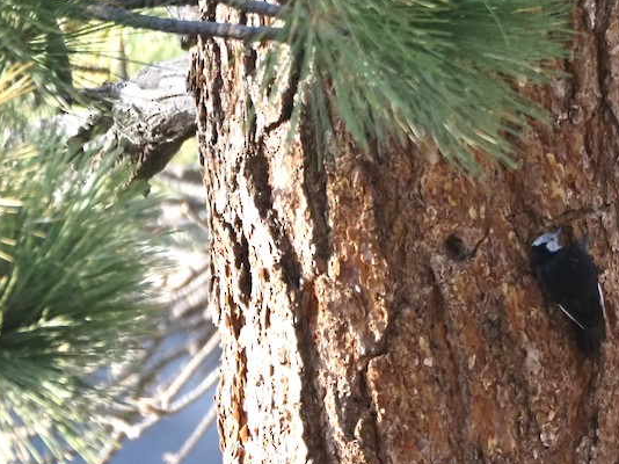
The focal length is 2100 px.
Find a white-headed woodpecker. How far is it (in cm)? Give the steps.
Position in the image: (570, 285)
Endpoints: (546, 232), (599, 346)
Size in the image = √((599 − 546)² + (346 − 232)²) = 126 px
Physical size ≈ 21.1 cm
Distance from the camera = focal length × physical size / size in the image = 2100 × 21.1 / 126 = 351.7 cm
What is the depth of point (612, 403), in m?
3.547
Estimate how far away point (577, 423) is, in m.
3.535
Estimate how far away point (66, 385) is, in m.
3.305
